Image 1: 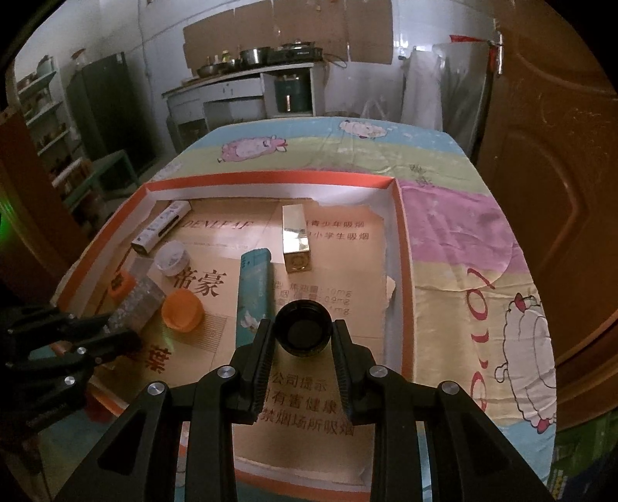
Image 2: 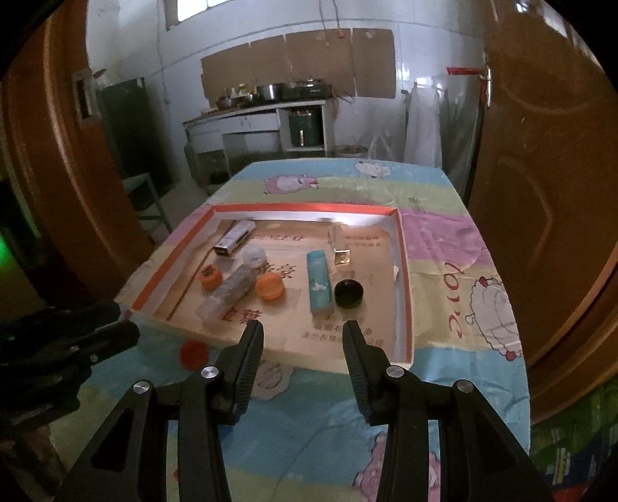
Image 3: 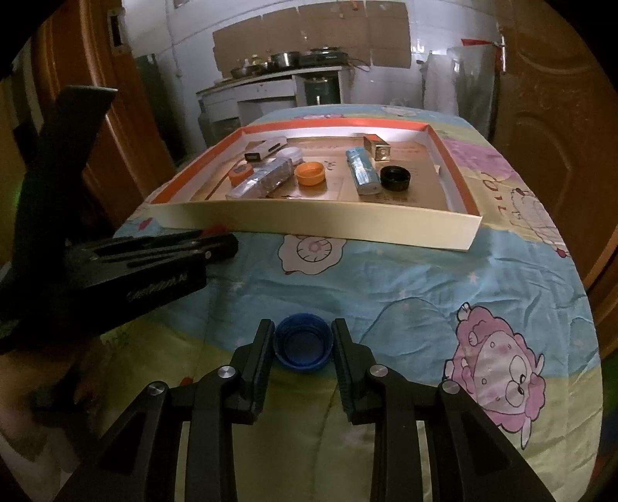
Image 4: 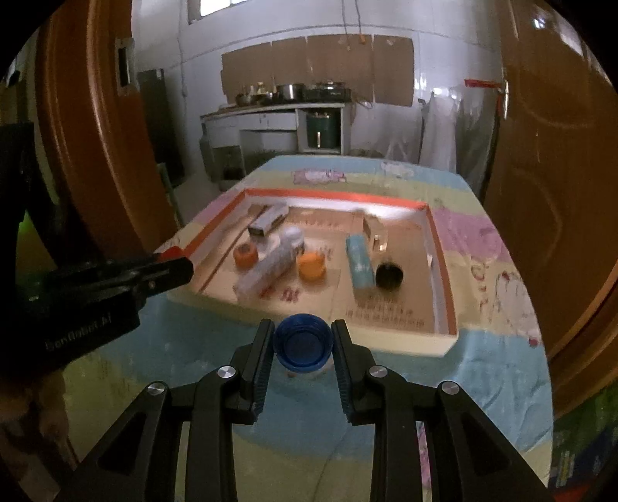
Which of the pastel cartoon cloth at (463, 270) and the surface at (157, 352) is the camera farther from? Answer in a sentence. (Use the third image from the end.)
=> That would be the pastel cartoon cloth at (463, 270).
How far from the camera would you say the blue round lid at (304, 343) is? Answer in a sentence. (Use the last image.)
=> It's roughly 116 mm from the lens.
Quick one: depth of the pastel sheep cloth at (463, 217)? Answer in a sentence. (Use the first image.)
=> The pastel sheep cloth at (463, 217) sits about 207 mm away.
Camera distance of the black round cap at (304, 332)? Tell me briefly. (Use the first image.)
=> Somewhere near 125 mm.
